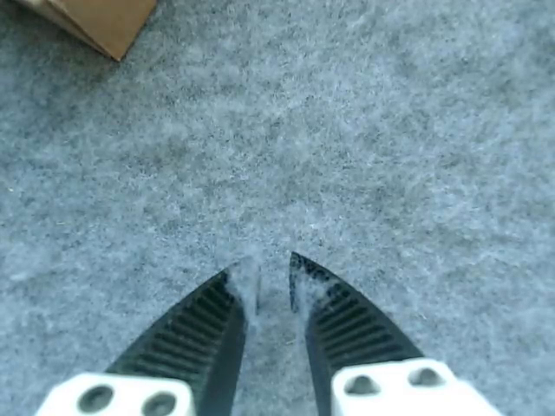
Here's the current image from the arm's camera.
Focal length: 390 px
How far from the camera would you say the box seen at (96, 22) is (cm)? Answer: roughly 12.4cm
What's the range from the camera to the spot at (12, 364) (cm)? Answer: roughly 14.0cm
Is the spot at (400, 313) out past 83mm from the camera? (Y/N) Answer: Y
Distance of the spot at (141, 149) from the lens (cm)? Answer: roughly 14.0cm
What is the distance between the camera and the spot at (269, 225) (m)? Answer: roughly 0.132m
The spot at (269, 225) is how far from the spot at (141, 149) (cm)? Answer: roughly 5.3cm
